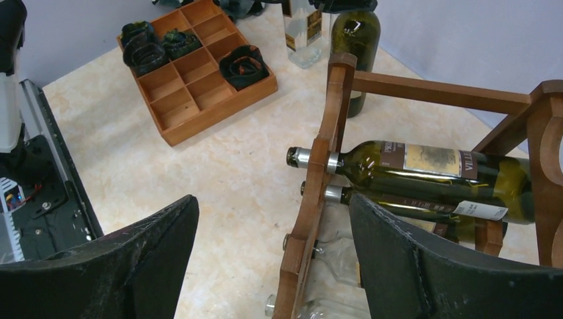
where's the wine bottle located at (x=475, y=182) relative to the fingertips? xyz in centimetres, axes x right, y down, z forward [21.2, 0.2, 15.6]
